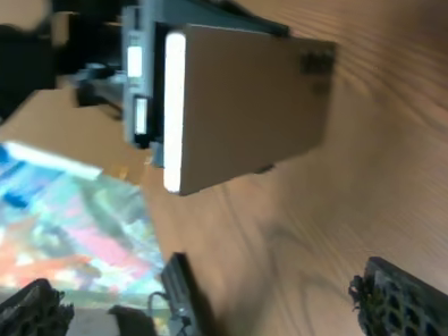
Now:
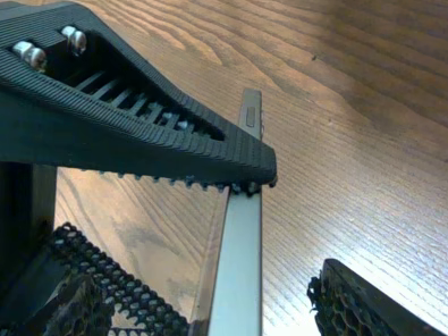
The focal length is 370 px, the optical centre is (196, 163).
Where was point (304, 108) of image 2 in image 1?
[447, 142]
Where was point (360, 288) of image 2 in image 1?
on the gripper
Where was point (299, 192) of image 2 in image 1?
[433, 213]
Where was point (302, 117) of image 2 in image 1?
[443, 149]
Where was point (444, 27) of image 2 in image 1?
out of view
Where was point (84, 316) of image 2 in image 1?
on the gripper
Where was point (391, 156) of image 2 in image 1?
out of view
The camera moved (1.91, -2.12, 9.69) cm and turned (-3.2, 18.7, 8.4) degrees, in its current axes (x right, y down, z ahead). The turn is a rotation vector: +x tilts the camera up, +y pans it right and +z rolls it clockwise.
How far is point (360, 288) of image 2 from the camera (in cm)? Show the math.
Match in image 1: it moves with the camera, so can't triangulate
Depth by eye ≈ 7.8 cm
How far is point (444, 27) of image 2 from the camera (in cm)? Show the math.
Match in image 1: out of view, so can't triangulate
Depth by eye ≈ 23.6 cm
